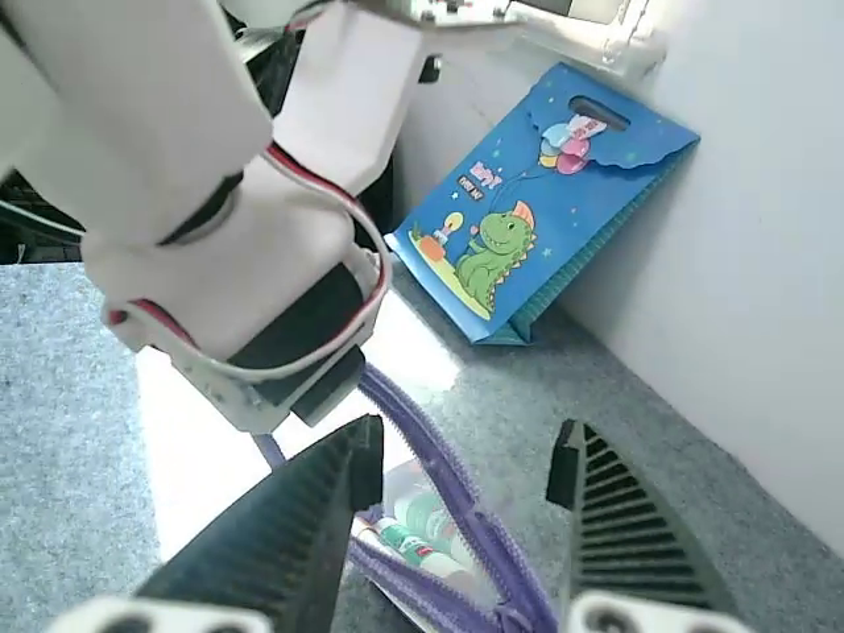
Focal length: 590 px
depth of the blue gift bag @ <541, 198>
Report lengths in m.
0.531

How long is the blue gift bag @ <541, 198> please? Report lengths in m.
0.246

